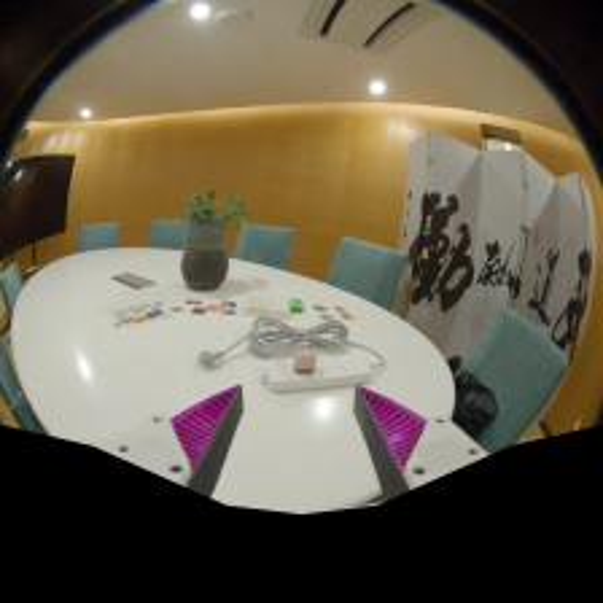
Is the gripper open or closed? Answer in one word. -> Open
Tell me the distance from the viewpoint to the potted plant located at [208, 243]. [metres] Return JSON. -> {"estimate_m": 0.81}
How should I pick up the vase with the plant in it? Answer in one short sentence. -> Grip it firmly around its body and keep it upright so nothing spills.
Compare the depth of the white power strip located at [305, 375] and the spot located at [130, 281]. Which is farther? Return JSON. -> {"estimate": "spot located at [130, 281]"}
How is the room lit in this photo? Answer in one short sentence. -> Ceiling spotlights and a warm glow along the top of the wall light the room.
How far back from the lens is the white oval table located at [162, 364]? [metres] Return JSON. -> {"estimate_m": 0.43}
